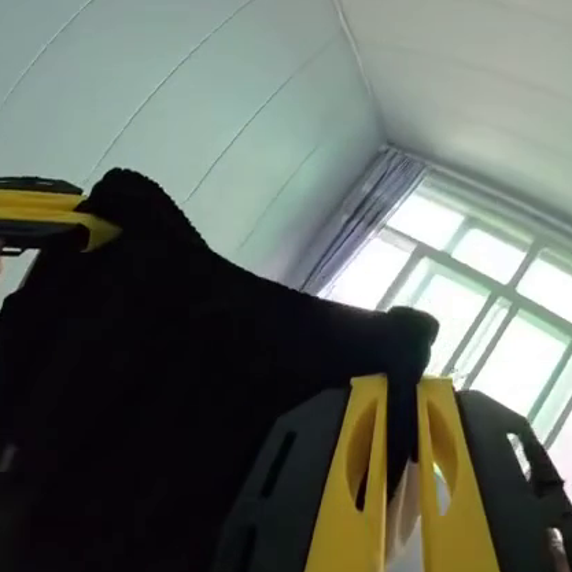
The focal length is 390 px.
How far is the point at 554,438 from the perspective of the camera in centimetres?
249.7

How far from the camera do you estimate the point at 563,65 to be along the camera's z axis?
1.95 m

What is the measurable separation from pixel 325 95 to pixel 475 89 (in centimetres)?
129.8

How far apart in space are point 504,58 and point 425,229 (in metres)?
1.94

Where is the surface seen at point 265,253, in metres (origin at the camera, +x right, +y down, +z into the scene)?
(-0.197, -0.309, 3.753)

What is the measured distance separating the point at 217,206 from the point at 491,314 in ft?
8.36

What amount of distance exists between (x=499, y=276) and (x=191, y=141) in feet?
9.45

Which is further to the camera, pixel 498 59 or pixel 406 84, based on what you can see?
pixel 406 84

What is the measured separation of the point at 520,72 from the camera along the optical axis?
7.482 ft

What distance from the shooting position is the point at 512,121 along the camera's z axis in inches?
107.79

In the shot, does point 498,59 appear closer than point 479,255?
Yes

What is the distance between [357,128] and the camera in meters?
3.93

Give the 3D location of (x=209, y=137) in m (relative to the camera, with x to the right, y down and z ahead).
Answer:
(-0.601, -1.090, 2.890)

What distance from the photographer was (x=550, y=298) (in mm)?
3036

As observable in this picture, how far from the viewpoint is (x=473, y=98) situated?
285.5 cm

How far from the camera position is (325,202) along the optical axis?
4.08 metres

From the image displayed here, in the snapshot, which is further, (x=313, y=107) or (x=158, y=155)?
(x=313, y=107)

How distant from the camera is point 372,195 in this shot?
13.485 feet

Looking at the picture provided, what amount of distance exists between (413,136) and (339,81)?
1020mm

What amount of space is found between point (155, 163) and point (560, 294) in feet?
11.52

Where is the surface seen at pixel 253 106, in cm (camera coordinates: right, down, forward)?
(-32.0, -139.9, 302.4)
